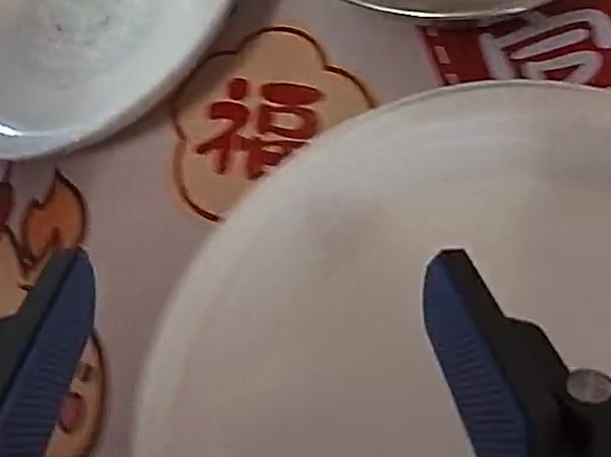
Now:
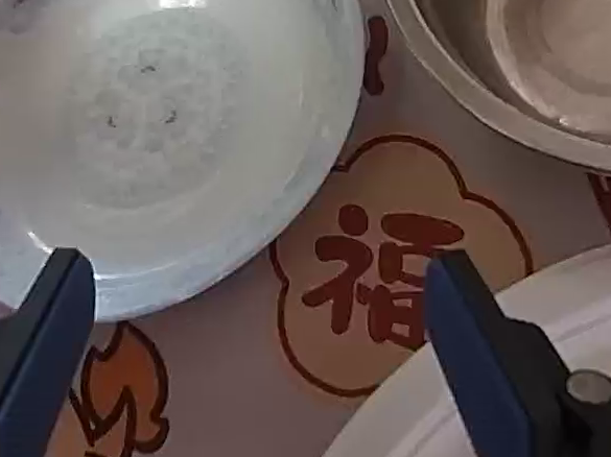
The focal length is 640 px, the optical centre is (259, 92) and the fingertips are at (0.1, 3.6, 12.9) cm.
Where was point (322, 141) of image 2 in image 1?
[215, 31]
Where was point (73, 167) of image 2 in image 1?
[27, 62]
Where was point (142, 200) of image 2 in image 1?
[77, 82]
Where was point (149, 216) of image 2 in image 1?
[81, 93]
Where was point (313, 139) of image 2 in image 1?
[204, 23]
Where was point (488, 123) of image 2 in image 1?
out of view
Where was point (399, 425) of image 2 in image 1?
[248, 242]
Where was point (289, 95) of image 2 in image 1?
[194, 1]
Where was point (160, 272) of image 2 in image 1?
[84, 127]
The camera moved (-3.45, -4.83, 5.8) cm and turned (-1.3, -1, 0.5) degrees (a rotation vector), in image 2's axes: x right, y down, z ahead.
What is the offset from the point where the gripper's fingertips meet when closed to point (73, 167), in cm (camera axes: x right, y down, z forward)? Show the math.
Same point in image 1: (27, 62)
Lens distortion: small
With the camera's turn undone = (27, 62) rotated by (1.3, 1, -0.5) degrees = (39, 50)
Disparity in y = 50 − 167 = -117 px
Pixels from centre = 50 − 92 = -42 px
Depth = (focal length × move down − pixels from centre × move ahead) ÷ disparity = (640 × (-4.83) − (-42) × 5.8) ÷ (-117) = (-3091.2 − (-243.6)) ÷ (-117) = -2847.6 ÷ (-117) = 24.3 cm
Right of the camera ≈ -7.3 cm
Down from the camera ≈ 3.0 cm
Offset = (right, down, depth) − fingertips = (-7.3, 3.0, 24.3) − (0.1, 3.6, 12.9) = (-7.4, -0.6, 11.4) cm
Would the fingertips close on that exact spot? no
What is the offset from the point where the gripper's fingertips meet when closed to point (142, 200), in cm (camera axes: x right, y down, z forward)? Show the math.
Same point in image 1: (77, 82)
Lens distortion: small
With the camera's turn undone = (77, 82) rotated by (1.3, 1, -0.5) degrees = (89, 69)
Disparity in y = 69 − 200 = -131 px
Pixels from centre = 69 − 92 = -23 px
Depth = (focal length × move down − pixels from centre × move ahead) ÷ disparity = (640 × (-4.83) − (-23) × 5.8) ÷ (-131) = (-3091.2 − (-133.4)) ÷ (-131) = -2957.8 ÷ (-131) = 22.6 cm
Right of the camera = (x − centre x) × depth ÷ focal length = (142 − 259) × 22.6 ÷ 640 = -4.1 cm
Down from the camera = (y − centre y) × depth ÷ focal length = (200 − 92) × 22.6 ÷ 640 = 3.8 cm
Offset = (right, down, depth) − fingertips = (-4.1, 3.8, 22.6) − (0.1, 3.6, 12.9) = (-4.2, 0.2, 9.7) cm
Would the fingertips close on that exact spot? no
